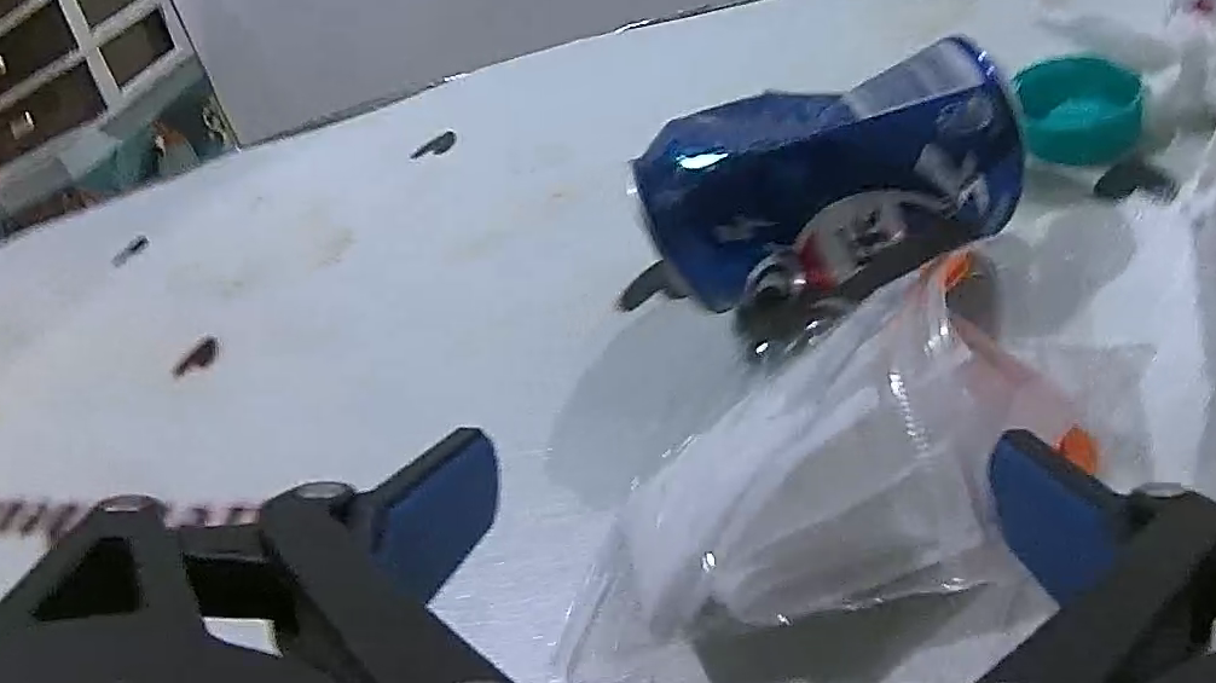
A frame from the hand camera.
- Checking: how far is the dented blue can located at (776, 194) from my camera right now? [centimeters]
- Estimated at 23.3 cm.
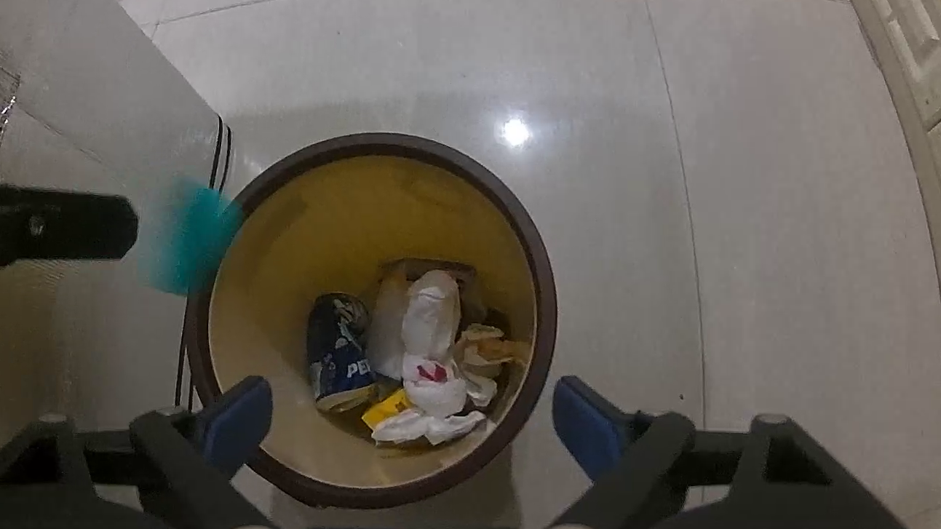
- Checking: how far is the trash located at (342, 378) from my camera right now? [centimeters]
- Estimated at 47.2 cm.
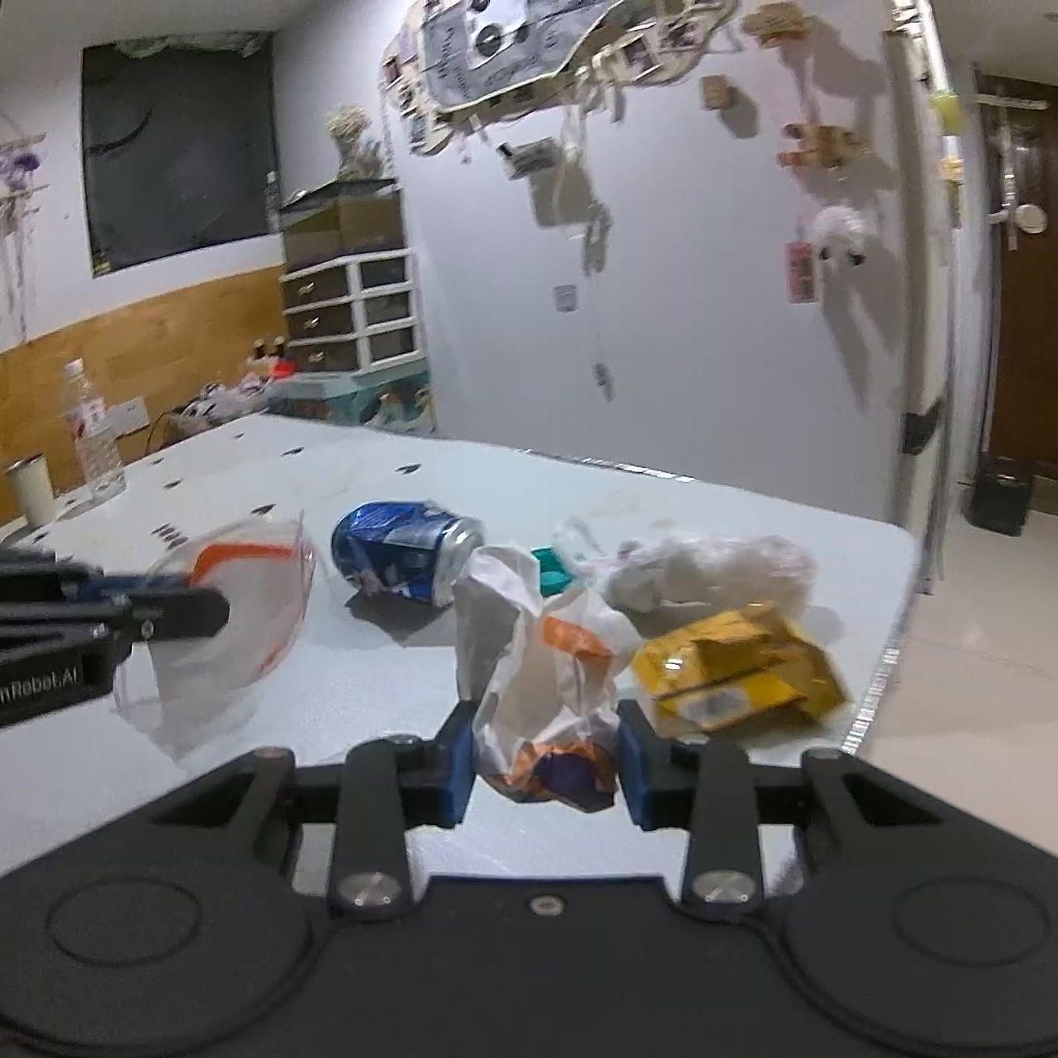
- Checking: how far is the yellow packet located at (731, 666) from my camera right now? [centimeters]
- Estimated at 27.1 cm.
